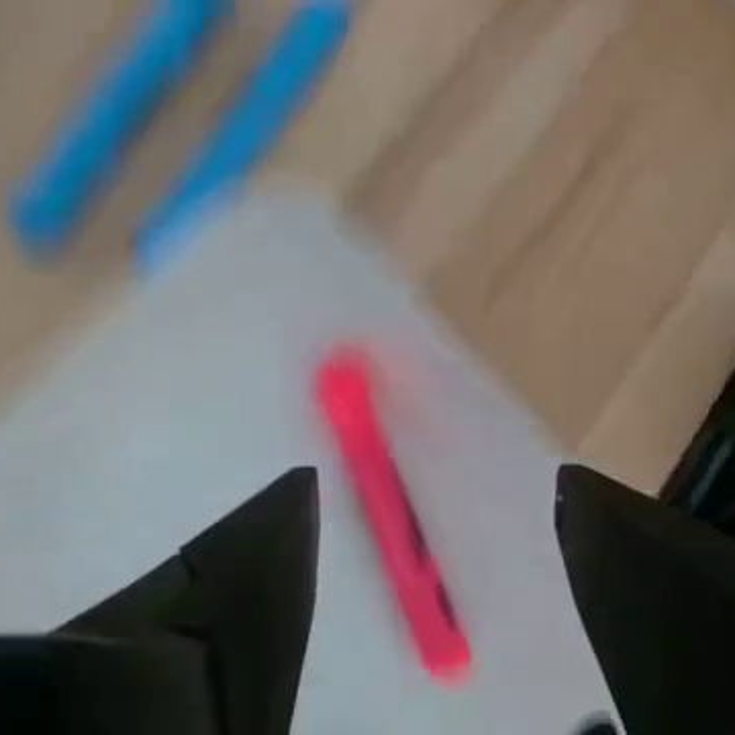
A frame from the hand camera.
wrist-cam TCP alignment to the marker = left by 0.3 centimeters and down by 7.4 centimeters
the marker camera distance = 24.3 centimeters
